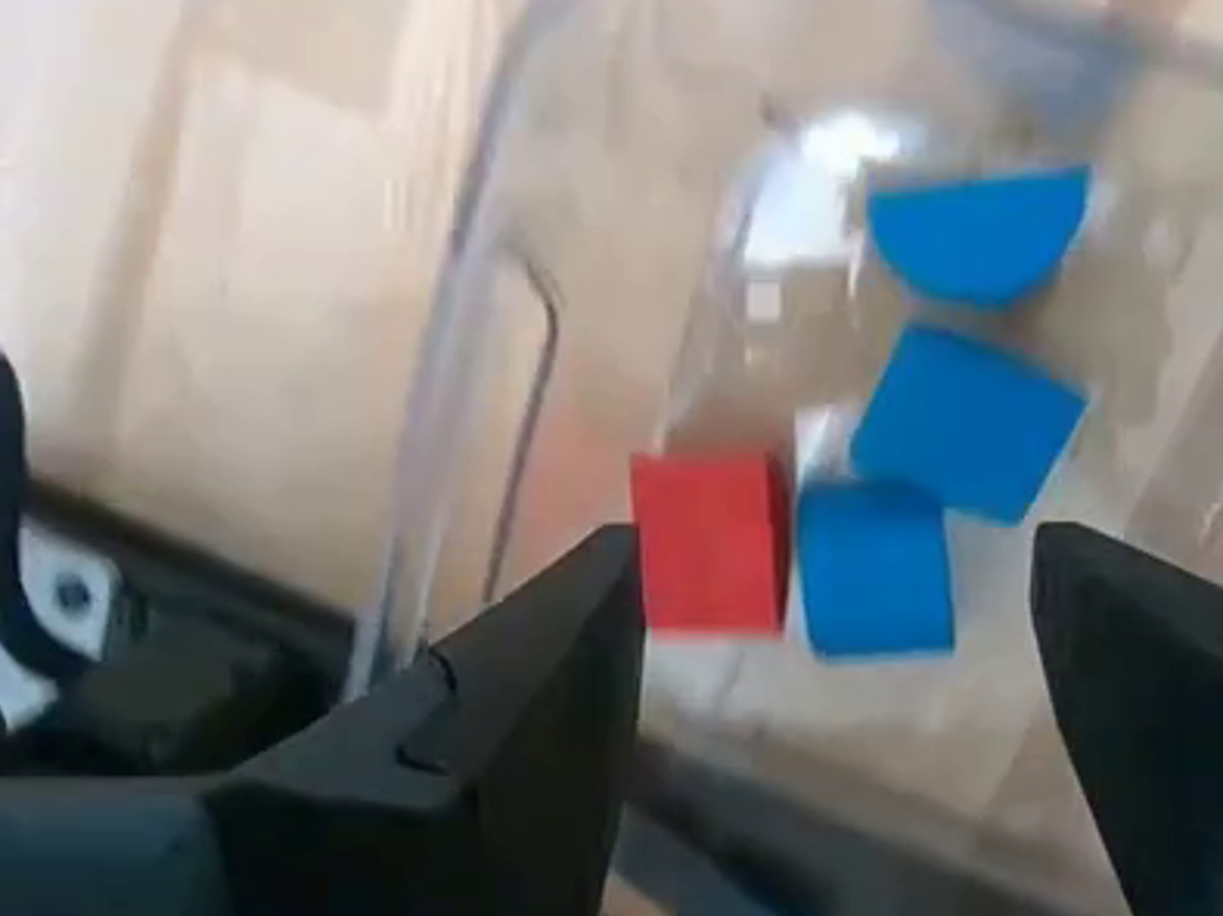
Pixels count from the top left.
> If this image were rotated a full 360 degrees, on which side of the blue half-round block at (970, 237) would the red block at (709, 501) be, right or left?
left
> Would the blue half-round block at (970, 237) have to move rightward in the image to sit directly above or below the red block at (709, 501)?
no
